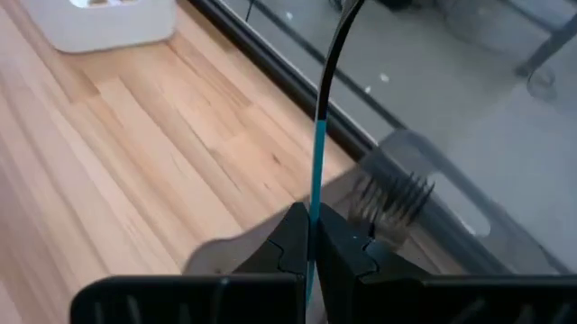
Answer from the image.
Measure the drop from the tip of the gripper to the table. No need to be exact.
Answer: ~0.14 metres
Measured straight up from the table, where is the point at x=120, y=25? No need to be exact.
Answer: ~0.03 metres
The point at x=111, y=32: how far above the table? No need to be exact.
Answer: ~0.02 metres
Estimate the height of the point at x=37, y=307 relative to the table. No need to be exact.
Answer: ~0.00 metres
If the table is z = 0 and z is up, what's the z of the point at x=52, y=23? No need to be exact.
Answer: ~0.04 metres
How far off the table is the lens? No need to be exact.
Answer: ~0.24 metres
